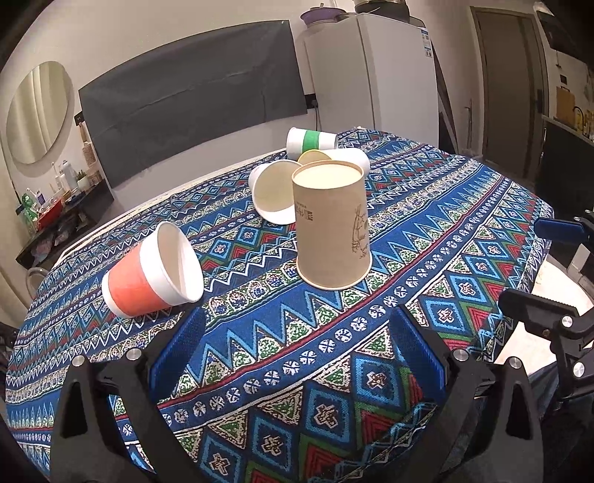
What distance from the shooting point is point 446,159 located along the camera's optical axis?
0.37m

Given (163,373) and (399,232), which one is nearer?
(163,373)

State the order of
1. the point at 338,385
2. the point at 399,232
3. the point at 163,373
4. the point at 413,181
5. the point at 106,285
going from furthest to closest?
the point at 413,181
the point at 399,232
the point at 106,285
the point at 338,385
the point at 163,373

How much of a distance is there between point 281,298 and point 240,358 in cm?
6.1

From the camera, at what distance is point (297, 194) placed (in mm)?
154

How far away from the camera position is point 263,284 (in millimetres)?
202

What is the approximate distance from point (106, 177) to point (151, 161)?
0.28 m

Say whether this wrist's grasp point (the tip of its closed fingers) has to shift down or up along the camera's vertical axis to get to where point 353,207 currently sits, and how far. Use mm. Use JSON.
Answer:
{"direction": "up", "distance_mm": 57}

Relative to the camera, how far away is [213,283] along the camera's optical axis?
0.21 meters

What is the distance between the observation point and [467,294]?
0.479ft

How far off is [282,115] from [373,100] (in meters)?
0.53

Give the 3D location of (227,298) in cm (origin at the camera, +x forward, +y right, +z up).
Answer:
(19.4, -6.1, -5.0)

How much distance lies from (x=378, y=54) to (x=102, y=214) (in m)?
1.40

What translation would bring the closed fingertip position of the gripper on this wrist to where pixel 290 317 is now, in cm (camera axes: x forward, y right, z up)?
(3.8, -0.4, -2.3)

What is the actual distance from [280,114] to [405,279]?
47.04 inches

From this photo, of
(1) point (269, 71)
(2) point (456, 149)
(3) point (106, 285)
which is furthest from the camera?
(2) point (456, 149)

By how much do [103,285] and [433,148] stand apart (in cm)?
62.1

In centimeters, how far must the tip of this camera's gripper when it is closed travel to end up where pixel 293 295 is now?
5.7

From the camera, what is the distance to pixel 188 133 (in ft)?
3.13

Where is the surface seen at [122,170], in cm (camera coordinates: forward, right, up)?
(88.0, -88.8, 36.6)

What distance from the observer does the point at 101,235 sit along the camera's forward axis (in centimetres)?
39.0

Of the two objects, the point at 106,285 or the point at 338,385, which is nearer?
the point at 338,385

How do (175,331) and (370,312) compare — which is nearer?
(175,331)

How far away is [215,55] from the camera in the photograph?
0.80 metres

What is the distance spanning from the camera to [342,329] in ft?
0.50

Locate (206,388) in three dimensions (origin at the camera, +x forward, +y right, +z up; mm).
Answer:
(126, -62, -102)

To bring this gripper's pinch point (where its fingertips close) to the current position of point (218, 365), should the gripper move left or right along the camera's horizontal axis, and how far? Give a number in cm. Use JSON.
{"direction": "left", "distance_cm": 5.6}
